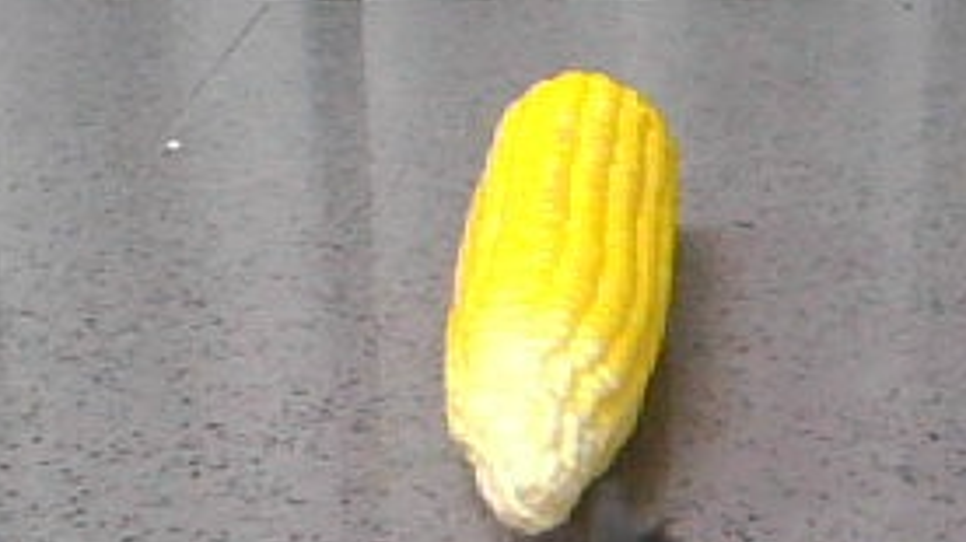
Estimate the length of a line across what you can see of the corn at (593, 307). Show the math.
Physical size: about 4.6 cm
Edge pixels: (452, 285), (670, 319)
Size in pixels = sqrt((670 - 452)^2 + (319 - 285)^2) = 221 px
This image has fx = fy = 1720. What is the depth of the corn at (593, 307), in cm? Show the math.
Depth = focal length * physical size / size in pixels = 1720 * 4.6 / 221 = 35.8 cm
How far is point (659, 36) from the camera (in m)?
0.69
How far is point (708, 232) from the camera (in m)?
0.48
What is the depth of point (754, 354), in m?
0.41
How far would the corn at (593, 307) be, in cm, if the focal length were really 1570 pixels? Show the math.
Depth = focal length * physical size / size in pixels = 1570 * 4.6 / 221 = 32.7 cm
